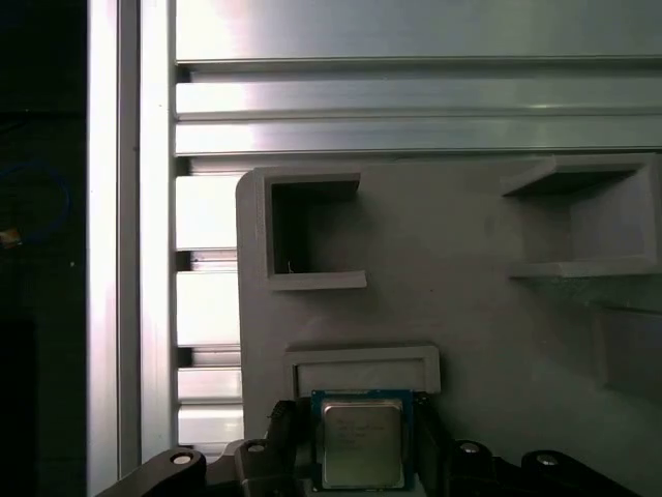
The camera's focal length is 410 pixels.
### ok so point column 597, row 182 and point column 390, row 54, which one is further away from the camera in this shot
point column 390, row 54

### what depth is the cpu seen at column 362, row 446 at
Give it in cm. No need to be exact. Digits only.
15

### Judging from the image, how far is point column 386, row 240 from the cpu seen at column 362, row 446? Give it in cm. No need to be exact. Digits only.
8

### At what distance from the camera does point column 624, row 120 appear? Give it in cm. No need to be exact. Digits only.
18

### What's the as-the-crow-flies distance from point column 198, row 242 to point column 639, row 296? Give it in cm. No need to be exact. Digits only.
18

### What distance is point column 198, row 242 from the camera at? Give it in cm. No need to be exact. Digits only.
17

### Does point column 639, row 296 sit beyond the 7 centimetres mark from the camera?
Yes.

